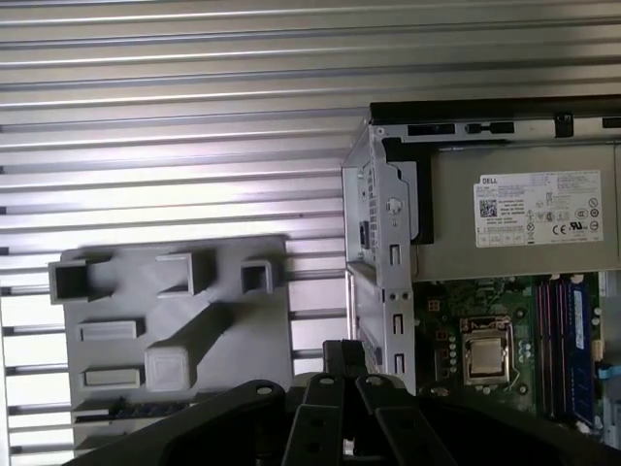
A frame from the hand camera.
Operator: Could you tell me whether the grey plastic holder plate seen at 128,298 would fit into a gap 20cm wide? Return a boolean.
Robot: true
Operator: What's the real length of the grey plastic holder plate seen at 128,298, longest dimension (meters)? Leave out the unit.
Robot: 0.216
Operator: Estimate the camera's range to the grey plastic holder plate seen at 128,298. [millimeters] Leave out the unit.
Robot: 369
